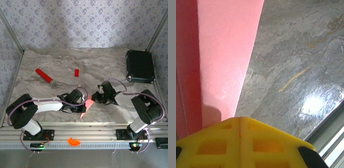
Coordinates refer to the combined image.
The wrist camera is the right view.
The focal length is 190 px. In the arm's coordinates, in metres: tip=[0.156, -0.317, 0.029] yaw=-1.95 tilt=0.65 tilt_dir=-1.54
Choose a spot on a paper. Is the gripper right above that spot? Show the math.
Paper: at (224, 39)
Spot straight below the gripper: (226, 118)
Offset right in the image ≈ -0.004 m
Offset up in the image ≈ 0.045 m
Image right, in the arm's axes = (cos(yaw), sin(yaw)) = (cos(-1.95), sin(-1.95)) = (-0.370, -0.929)
Image up, in the arm's axes = (-sin(yaw), cos(yaw)) = (0.929, -0.370)
Move = offset right × image right + offset up × image up = -0.004 × (-0.370, -0.929) + 0.045 × (0.929, -0.370) = (0.043, -0.013) m
Goal = tip + move = (0.156, -0.317) + (0.043, -0.013) = (0.199, -0.330) m
Distance to move = √(0.043² + (-0.013)²) = 0.045 m
Lined up (within 0.02 m)? 0.045 ≥ 0.02, so no
